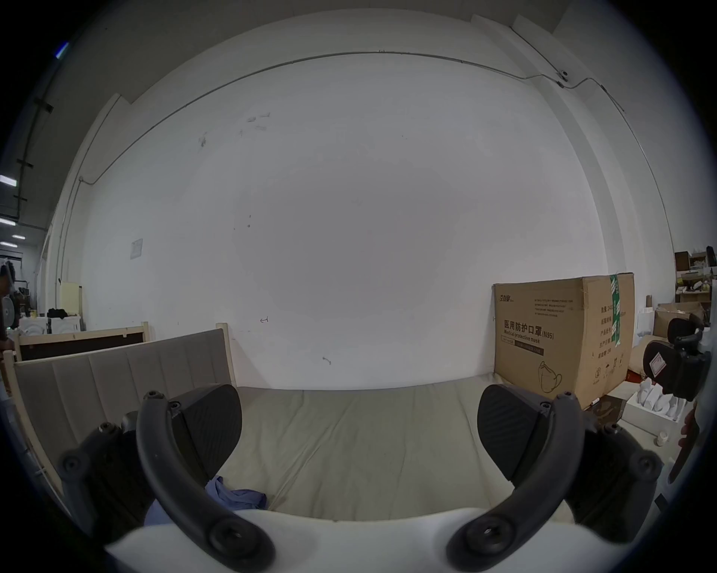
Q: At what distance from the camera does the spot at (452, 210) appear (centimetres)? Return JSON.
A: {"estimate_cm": 106.7}
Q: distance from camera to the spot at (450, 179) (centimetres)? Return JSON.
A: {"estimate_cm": 107.3}
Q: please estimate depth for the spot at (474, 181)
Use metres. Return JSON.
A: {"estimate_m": 1.065}
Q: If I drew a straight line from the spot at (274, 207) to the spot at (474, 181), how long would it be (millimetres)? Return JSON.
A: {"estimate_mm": 1202}
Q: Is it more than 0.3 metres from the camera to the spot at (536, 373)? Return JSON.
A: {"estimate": true}
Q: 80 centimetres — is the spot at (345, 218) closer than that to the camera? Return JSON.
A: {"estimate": false}
